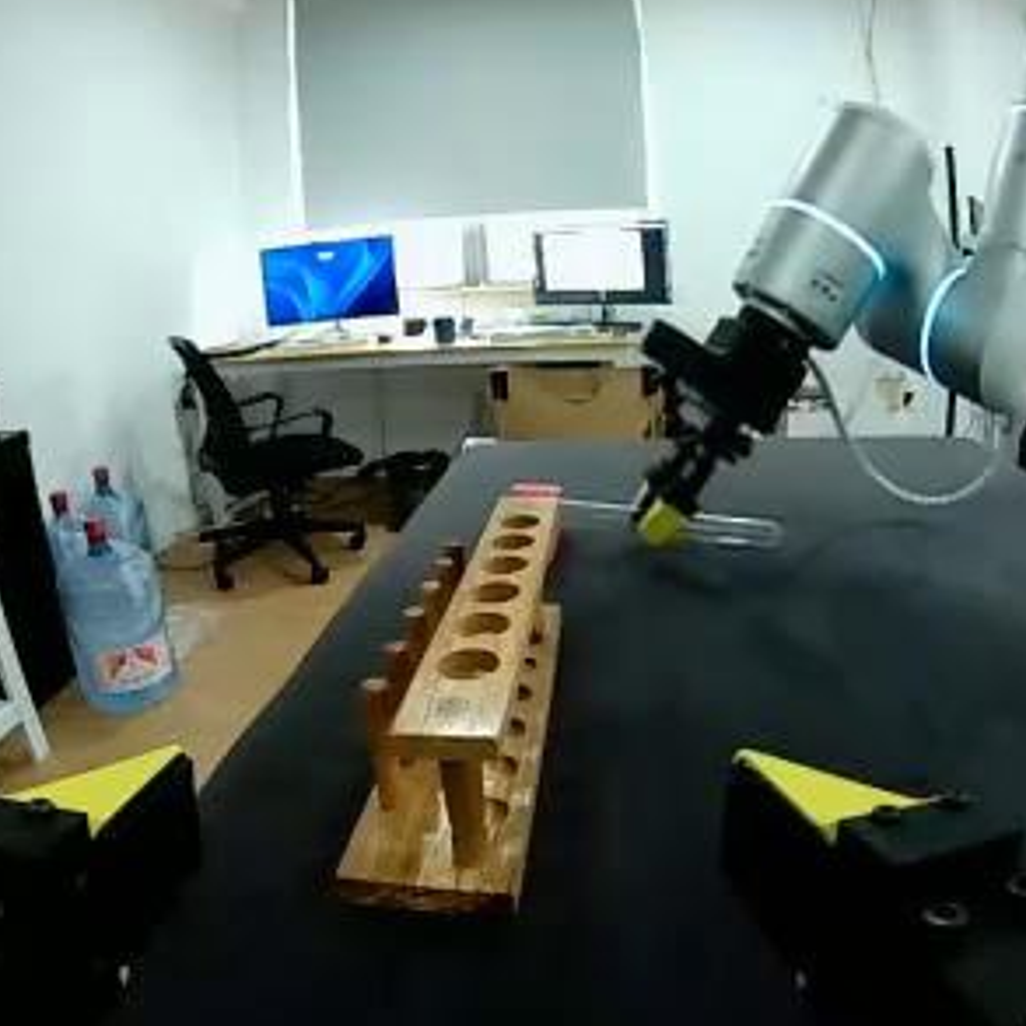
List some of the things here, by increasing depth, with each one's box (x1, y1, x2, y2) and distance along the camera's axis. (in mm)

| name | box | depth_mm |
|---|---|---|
| wooden test tube rack | [336, 494, 560, 910] | 230 |
| large blue water bottle | [60, 518, 175, 714] | 1628 |
| cardboard box | [490, 364, 662, 441] | 2074 |
| black office chair | [168, 336, 364, 592] | 2288 |
| computer monitor | [532, 221, 669, 305] | 2848 |
| computer monitor | [259, 235, 399, 326] | 2985 |

